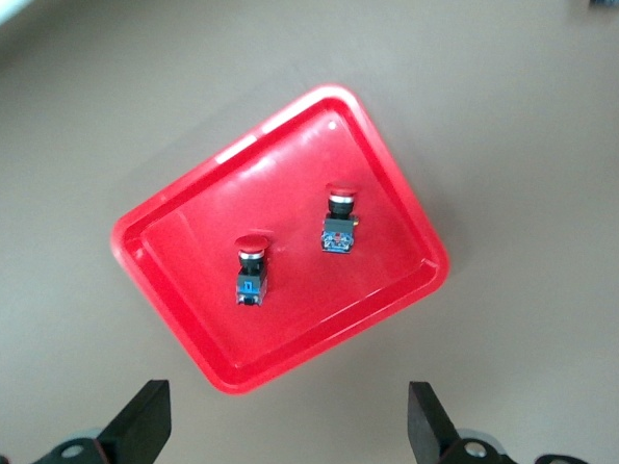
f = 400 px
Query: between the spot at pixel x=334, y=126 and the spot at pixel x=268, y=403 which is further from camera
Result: the spot at pixel x=268, y=403
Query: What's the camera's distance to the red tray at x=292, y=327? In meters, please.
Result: 0.510 m
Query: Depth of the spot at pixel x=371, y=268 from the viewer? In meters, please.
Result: 0.488 m
